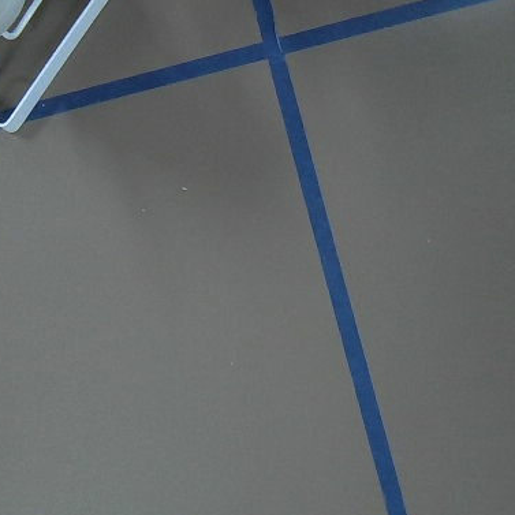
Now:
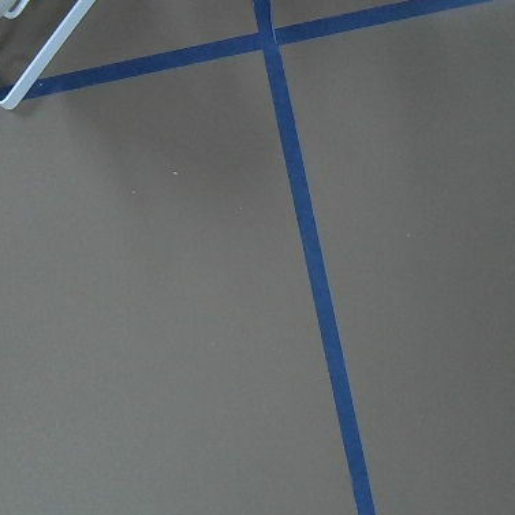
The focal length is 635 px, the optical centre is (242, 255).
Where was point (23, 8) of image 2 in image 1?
[23, 29]
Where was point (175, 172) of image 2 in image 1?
[184, 188]
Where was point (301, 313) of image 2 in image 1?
[321, 327]
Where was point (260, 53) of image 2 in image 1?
[265, 63]
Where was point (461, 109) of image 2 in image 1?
[474, 110]
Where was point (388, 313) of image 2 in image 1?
[412, 322]
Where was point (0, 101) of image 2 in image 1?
[3, 124]
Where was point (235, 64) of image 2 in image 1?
[241, 75]
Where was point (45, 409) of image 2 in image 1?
[60, 440]
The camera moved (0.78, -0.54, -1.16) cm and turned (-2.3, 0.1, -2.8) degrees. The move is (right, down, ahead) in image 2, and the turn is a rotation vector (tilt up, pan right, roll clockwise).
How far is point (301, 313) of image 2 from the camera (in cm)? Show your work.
In image 1: (321, 327)
Lens distortion: small
Corrected for the turn = (321, 327) rotated by (2.3, -0.1, 2.8) degrees = (317, 305)
Parallax in x = 317 - 301 = 16 px
Pixels from centre = 317 - 242 = 75 px
Depth = (focal length × move right - pixels from centre × move ahead) / parallax = (635 × 0.78 - 75 × (-1.16)) / 16 = (495.3 - (-87)) / 16 = 582.3 / 16 = 36.4 cm
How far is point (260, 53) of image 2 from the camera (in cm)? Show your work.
In image 1: (265, 63)
Lens distortion: small
Corrected for the turn = (265, 63) rotated by (2.3, -0.1, 2.8) degrees = (274, 36)
Parallax in y = 36 - 53 = -17 px
Pixels from centre = 36 - 255 = -219 px
Depth = (focal length × move down - pixels from centre × move ahead) / parallax = (635 × (-0.54) - (-219) × (-1.16)) / (-17) = (-342.9 - 254.04) / (-17) = -596.94 / (-17) = 35.1 cm
